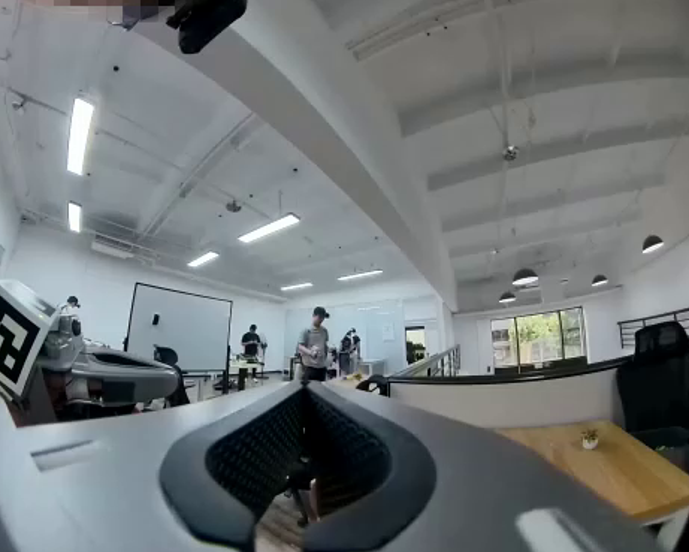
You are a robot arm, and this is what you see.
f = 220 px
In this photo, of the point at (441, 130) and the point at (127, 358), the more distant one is the point at (441, 130).
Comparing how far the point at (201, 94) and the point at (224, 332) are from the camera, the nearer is the point at (201, 94).
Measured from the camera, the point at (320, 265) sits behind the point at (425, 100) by 470 centimetres.
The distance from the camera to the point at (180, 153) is 231 centimetres.
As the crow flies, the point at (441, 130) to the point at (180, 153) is 352 centimetres.
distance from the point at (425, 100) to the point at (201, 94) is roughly 247 centimetres
